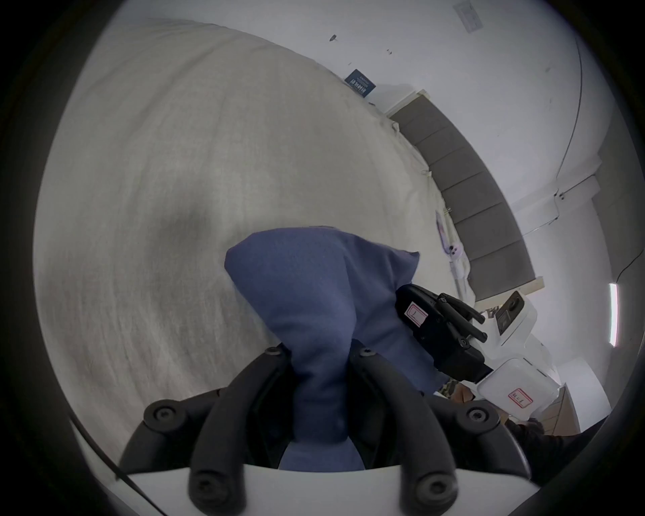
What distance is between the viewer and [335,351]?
89mm

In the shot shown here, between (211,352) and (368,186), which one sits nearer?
(211,352)

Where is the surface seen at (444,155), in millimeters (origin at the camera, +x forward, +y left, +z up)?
(683, -563, 482)

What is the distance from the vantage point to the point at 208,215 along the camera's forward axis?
11.2 centimetres

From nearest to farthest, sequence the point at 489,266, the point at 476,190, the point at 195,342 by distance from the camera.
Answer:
the point at 195,342
the point at 489,266
the point at 476,190

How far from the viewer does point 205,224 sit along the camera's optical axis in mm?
109

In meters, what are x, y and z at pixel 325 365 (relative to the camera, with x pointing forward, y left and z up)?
(0.085, -0.001, -0.053)

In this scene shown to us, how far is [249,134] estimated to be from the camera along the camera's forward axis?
15.8 centimetres

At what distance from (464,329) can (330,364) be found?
0.423ft

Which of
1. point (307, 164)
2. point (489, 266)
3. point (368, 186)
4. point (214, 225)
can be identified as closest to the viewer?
point (214, 225)

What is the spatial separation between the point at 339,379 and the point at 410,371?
0.352 ft

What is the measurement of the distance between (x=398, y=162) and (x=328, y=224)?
0.46m

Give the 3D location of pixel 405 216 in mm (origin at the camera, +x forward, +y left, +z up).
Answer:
(366, -170, 87)

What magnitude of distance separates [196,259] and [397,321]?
18.0 centimetres

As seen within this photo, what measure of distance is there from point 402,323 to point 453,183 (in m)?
0.79

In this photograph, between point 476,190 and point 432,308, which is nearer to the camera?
point 432,308

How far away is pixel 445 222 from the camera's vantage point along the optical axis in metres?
0.65

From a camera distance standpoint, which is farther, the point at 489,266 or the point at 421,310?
the point at 489,266

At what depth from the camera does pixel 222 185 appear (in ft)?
0.41

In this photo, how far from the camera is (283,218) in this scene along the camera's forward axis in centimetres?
15.7

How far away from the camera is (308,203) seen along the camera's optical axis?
0.18 m

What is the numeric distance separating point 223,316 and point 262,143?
0.547ft

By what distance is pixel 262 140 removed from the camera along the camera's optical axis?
0.17 meters
